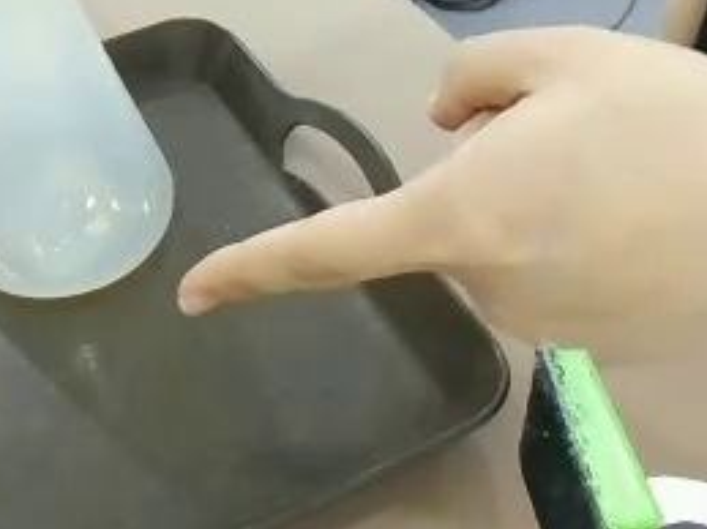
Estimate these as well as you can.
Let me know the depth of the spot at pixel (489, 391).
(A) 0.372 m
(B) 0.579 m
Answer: A
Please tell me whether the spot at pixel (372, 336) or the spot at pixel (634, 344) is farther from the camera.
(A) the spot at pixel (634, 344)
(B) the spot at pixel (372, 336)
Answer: B
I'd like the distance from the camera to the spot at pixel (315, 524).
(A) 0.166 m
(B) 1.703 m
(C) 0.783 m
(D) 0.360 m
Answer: D
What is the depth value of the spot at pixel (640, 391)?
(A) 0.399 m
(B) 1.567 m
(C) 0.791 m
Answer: A
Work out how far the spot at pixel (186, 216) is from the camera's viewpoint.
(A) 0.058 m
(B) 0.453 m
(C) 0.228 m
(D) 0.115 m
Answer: B
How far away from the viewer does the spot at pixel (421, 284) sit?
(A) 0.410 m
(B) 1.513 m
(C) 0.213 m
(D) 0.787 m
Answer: A
